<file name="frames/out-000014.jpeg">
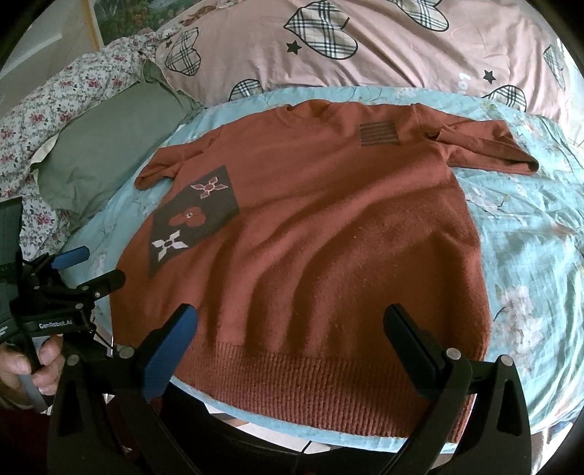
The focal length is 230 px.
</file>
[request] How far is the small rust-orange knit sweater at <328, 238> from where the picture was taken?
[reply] 21.9 cm.
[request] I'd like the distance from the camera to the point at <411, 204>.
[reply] 20.9 cm.
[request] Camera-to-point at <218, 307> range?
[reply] 19.8 cm.
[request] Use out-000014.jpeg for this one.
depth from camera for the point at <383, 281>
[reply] 16.6 cm.
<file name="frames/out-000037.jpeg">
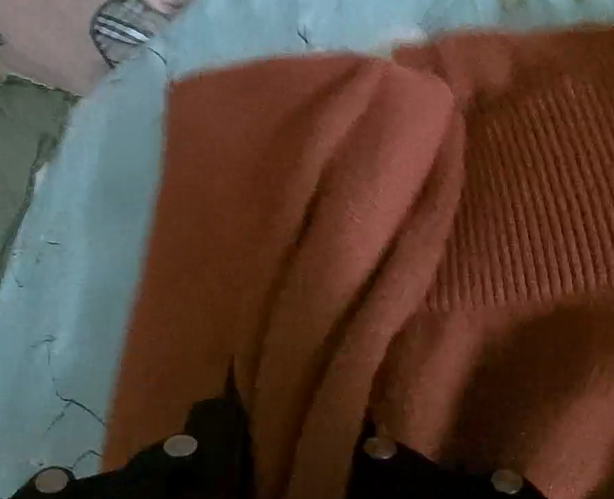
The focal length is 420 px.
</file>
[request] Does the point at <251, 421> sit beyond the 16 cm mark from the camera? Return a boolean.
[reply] False
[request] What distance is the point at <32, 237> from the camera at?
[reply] 44.0 cm.
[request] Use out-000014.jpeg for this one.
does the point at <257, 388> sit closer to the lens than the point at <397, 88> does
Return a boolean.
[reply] True
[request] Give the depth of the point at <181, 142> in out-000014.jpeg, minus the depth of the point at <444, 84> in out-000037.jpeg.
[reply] 43.7 cm.
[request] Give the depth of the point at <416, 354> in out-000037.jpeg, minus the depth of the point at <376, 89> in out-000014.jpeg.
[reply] -34.8 cm.
